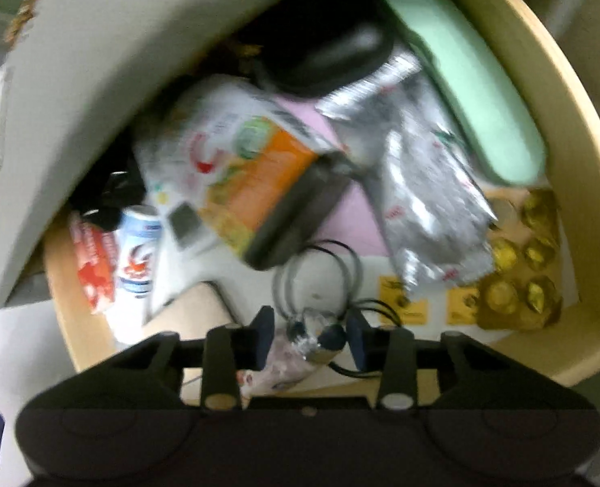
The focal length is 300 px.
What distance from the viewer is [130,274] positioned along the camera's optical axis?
0.18 meters

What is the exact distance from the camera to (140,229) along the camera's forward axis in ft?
0.57

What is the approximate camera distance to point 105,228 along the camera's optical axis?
0.572 ft

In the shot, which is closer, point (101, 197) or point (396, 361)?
point (396, 361)

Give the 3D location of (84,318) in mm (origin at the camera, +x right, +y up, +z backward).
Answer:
(-196, -68, -213)

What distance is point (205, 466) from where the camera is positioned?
0.04 m

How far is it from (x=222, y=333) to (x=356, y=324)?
0.05 m

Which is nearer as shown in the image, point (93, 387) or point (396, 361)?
point (93, 387)

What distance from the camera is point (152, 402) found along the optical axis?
0.05m

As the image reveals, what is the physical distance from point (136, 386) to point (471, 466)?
71mm

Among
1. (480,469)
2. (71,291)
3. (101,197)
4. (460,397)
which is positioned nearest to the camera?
(480,469)

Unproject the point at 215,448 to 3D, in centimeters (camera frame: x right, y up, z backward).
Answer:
(-1.5, -3.7, -4.3)

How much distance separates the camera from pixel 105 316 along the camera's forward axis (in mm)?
214

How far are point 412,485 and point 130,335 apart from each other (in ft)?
0.71

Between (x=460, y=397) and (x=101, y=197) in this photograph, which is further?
(x=101, y=197)

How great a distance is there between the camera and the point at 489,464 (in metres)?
0.03

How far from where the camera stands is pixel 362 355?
0.290 feet

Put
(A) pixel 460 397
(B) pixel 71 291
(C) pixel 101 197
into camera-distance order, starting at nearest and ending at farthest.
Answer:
(A) pixel 460 397 → (C) pixel 101 197 → (B) pixel 71 291

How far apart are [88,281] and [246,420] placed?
0.23 metres

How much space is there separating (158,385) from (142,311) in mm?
154

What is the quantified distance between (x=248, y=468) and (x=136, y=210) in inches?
6.80

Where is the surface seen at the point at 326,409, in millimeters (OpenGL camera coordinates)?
(5, -34, -54)

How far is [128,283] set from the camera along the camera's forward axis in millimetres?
180
